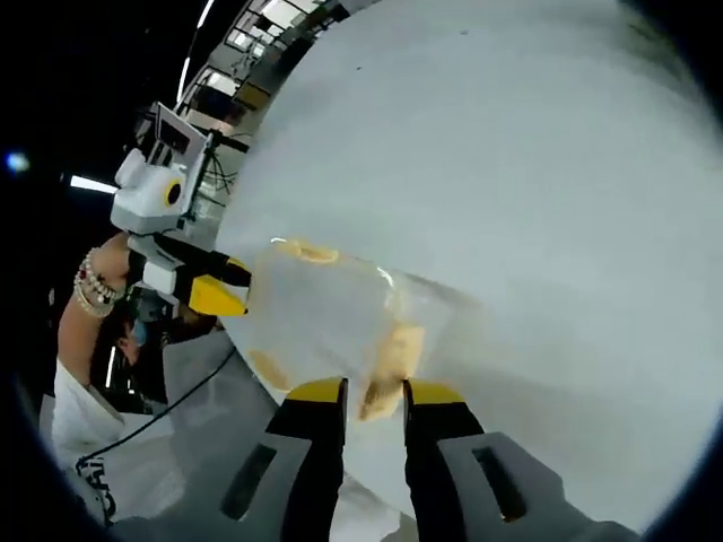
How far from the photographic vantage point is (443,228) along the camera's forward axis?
7.30 inches

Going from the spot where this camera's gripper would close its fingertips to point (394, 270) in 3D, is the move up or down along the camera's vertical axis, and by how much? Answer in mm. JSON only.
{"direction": "up", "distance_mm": 59}

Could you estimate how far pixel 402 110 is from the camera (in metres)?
0.238

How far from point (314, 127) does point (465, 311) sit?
0.398 metres

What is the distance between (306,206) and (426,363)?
25.7cm

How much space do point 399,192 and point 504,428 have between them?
22.3cm

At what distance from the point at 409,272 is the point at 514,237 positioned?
3.56 inches

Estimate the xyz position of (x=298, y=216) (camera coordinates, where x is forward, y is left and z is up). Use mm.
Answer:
(327, 103, 84)

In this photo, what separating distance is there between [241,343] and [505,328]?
439 millimetres

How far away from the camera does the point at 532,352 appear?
4.98 inches

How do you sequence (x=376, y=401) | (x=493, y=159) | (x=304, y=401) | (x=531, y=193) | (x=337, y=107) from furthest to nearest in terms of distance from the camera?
(x=337, y=107)
(x=493, y=159)
(x=531, y=193)
(x=376, y=401)
(x=304, y=401)

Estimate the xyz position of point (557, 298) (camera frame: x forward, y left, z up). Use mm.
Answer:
(122, -123, -16)

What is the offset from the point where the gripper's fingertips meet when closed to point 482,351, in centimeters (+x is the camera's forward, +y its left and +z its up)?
(2.2, -6.8, 0.1)

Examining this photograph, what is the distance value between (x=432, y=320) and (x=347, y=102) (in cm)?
36.1

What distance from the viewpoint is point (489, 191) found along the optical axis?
0.164 meters

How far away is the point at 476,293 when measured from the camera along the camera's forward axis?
161 mm

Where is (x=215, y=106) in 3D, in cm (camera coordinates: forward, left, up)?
(314.6, 312.9, 339.1)

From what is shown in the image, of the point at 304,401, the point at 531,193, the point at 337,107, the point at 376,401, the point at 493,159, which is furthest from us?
the point at 337,107

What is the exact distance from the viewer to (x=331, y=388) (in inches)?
3.91

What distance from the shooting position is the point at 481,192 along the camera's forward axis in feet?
0.551

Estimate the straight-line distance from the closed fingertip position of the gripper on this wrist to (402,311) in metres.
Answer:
0.075

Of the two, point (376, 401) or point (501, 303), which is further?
point (501, 303)

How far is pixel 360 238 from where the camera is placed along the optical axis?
241 mm

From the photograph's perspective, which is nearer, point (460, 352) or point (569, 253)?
point (569, 253)

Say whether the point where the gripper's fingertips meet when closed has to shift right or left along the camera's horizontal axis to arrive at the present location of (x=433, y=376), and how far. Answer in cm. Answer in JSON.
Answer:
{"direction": "right", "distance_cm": 3.7}

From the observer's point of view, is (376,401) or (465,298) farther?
(465,298)

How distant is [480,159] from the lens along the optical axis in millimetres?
171
